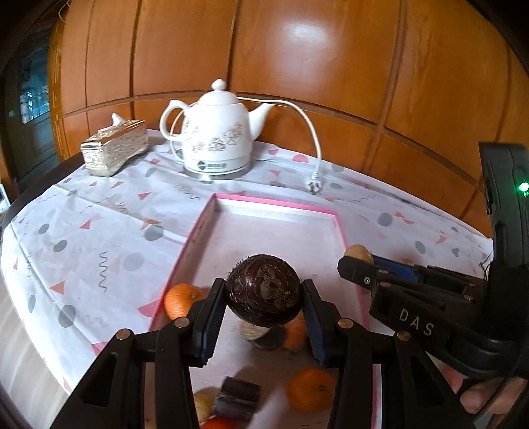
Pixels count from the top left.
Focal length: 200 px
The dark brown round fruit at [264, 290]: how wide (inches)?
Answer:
about 1.6 in
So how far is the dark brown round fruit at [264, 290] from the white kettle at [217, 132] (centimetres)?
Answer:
about 30.9 cm
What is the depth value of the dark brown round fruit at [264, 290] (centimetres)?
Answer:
about 10.2 cm
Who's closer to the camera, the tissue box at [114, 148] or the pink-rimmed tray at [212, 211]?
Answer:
the pink-rimmed tray
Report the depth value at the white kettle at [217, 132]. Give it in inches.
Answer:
about 12.6 in
